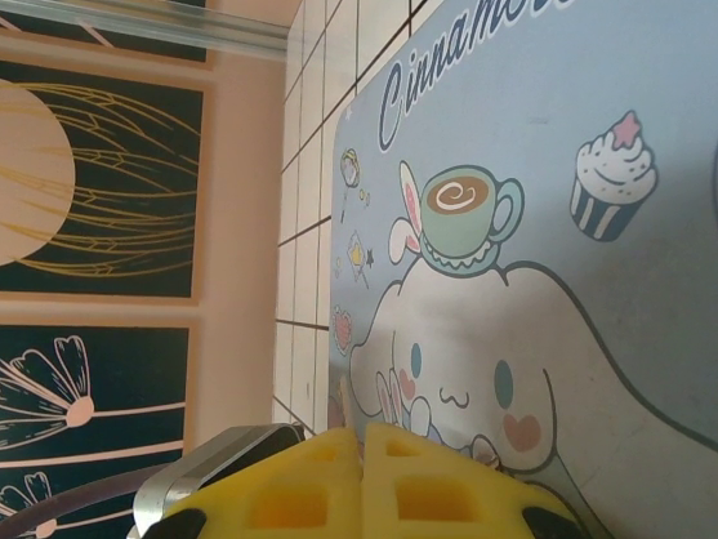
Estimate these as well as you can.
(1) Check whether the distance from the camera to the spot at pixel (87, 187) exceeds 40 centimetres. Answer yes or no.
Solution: yes
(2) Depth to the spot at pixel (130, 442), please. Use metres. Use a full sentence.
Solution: Measured from the camera, the spot at pixel (130, 442) is 0.684 metres away.
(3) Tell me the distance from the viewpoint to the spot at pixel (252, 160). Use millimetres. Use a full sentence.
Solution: Along the camera's viewing axis, the spot at pixel (252, 160) is 762 millimetres out.
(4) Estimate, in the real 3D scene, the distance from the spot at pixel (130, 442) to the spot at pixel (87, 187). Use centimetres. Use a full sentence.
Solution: The Euclidean distance from the spot at pixel (130, 442) to the spot at pixel (87, 187) measures 35.4 centimetres.
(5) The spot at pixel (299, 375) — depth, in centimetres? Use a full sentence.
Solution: The spot at pixel (299, 375) lies at roughly 54.0 centimetres from the camera.
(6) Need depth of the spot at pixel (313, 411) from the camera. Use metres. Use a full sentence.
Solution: The spot at pixel (313, 411) sits 0.483 metres from the camera.
